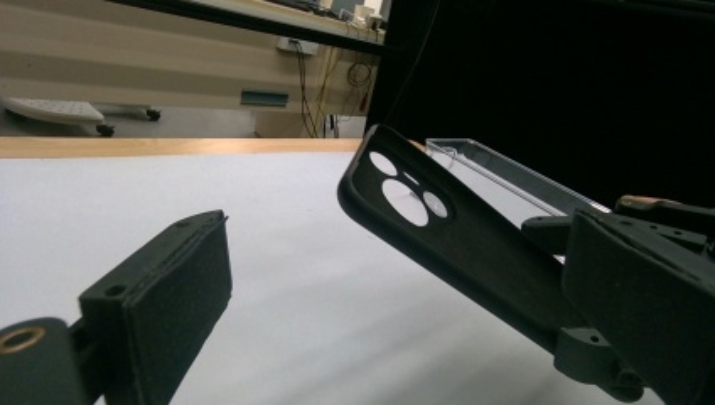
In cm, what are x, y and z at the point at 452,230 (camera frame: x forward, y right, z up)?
(18.3, 4.7, -1.4)

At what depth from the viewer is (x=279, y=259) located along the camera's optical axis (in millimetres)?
292

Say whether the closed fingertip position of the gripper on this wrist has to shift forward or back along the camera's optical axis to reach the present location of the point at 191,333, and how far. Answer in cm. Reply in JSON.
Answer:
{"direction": "back", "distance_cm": 3.7}

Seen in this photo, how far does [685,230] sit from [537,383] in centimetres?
13.1

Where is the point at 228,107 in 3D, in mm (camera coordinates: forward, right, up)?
(1484, -528, 388)

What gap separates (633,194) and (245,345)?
1217 millimetres

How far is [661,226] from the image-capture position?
0.196 meters

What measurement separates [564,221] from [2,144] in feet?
1.658

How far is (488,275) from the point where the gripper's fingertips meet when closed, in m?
0.075

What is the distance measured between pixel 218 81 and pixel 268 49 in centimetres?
23.5

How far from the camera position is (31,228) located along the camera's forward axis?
0.251 m

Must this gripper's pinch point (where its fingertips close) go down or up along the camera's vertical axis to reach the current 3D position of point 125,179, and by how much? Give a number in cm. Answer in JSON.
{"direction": "up", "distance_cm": 2.8}

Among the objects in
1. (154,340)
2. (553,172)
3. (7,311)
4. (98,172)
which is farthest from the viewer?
(553,172)

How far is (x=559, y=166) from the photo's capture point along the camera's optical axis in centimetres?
121.8

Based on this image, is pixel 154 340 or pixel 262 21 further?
pixel 262 21

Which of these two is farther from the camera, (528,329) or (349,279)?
(349,279)

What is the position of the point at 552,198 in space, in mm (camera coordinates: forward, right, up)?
(412, 219, 5)

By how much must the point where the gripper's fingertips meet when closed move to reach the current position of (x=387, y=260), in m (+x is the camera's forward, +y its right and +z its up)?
(0.213, 0.016, -0.044)

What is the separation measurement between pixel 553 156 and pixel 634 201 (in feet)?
3.743

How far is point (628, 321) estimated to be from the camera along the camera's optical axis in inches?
2.96

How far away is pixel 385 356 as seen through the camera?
0.765 ft

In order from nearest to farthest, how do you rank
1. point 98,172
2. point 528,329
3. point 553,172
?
1. point 528,329
2. point 98,172
3. point 553,172

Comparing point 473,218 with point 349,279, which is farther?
point 349,279

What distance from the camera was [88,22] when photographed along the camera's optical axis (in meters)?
1.090

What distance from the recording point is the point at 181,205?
32.2 cm

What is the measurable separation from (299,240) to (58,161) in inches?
9.09

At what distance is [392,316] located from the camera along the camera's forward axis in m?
0.268
